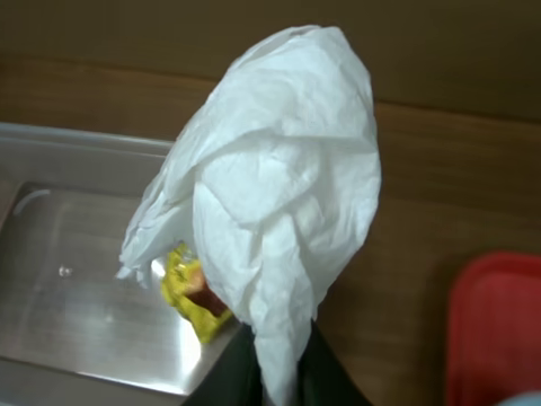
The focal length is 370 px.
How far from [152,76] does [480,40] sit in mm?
318

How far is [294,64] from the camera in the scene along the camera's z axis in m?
0.085

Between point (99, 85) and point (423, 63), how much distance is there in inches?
13.14

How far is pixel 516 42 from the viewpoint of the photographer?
0.263m

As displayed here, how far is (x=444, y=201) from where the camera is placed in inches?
12.54

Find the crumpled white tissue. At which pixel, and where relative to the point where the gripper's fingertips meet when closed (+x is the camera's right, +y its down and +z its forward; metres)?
(276,182), offset (-0.001, -0.038, -0.019)

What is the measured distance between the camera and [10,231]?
357 millimetres

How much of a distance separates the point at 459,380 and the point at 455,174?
172 millimetres

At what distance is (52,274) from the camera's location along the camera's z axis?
0.338 meters

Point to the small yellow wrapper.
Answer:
(186, 299)

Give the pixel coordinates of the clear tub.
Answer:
(23, 226)

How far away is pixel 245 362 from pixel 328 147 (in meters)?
0.047

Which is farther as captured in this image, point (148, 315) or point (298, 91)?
point (148, 315)

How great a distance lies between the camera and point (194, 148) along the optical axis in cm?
8.4

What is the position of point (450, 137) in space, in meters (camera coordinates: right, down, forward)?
(0.170, -0.062, 0.338)

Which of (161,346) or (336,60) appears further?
(161,346)

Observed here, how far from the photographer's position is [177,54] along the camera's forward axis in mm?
373

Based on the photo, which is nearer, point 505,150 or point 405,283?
point 405,283

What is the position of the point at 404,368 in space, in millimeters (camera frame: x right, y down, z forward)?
(104, 128, 278)

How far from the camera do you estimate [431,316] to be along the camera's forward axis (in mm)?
288
